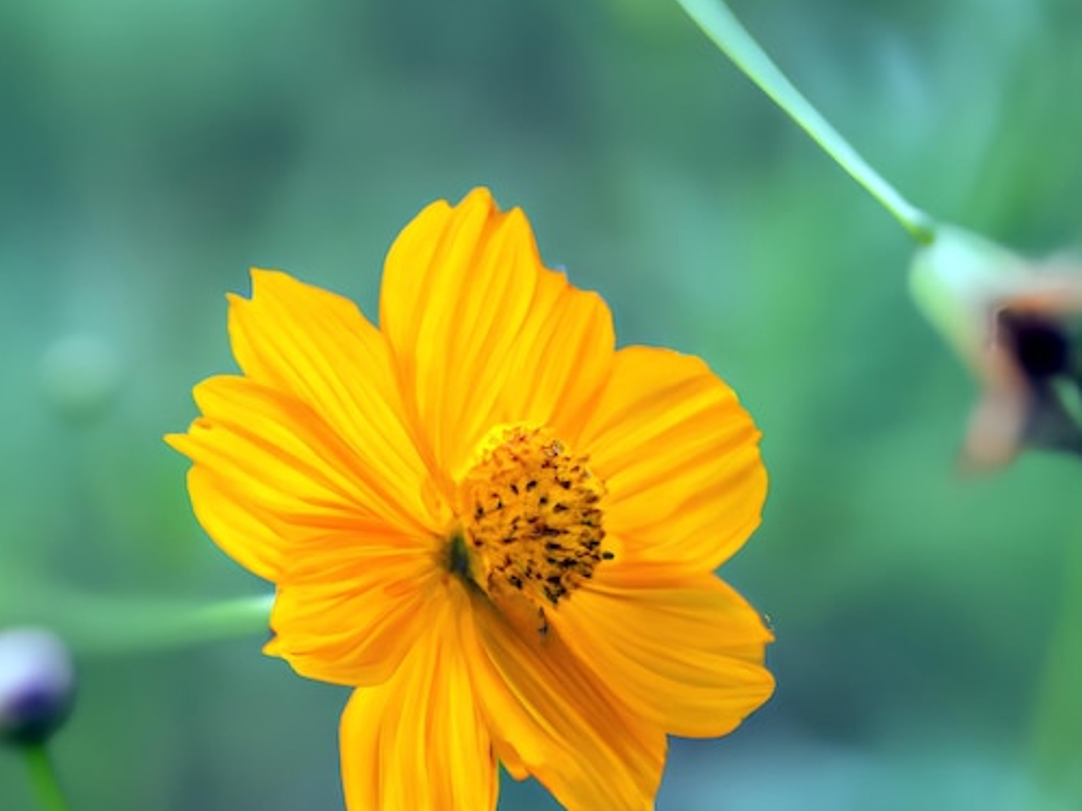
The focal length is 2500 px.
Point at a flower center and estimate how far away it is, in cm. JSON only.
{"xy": [527, 521], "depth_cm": 19.3}
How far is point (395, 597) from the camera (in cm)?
19.4
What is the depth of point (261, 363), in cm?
18.5
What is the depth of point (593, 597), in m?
0.21
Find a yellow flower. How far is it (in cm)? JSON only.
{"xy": [486, 534], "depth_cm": 19.8}
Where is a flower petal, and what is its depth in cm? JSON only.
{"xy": [486, 330], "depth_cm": 19.3}
